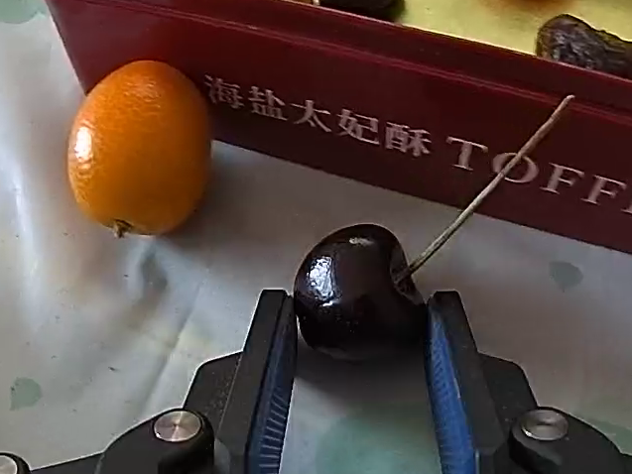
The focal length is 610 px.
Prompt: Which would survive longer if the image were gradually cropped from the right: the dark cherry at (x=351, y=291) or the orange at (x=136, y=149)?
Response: the orange

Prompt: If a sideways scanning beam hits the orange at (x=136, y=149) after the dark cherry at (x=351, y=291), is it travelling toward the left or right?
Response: left

